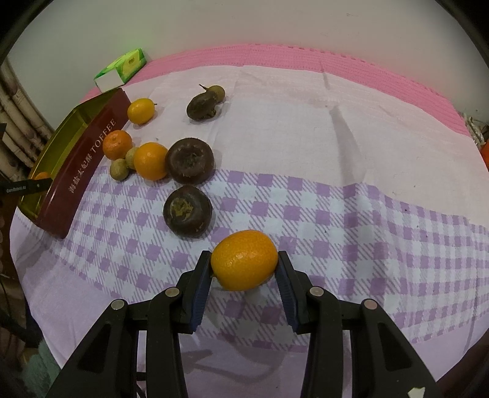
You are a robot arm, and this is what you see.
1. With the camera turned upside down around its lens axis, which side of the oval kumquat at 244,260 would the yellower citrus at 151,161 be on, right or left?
right
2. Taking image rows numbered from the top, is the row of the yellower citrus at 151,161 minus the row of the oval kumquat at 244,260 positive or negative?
negative
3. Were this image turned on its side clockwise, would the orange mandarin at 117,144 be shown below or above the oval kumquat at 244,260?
above
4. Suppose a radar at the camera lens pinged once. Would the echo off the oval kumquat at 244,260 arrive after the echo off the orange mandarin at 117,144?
no
